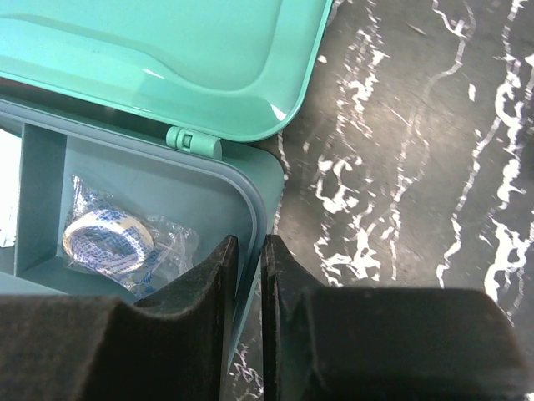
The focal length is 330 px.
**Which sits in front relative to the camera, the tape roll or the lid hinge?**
the lid hinge

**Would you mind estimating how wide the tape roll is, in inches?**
~1.4 inches

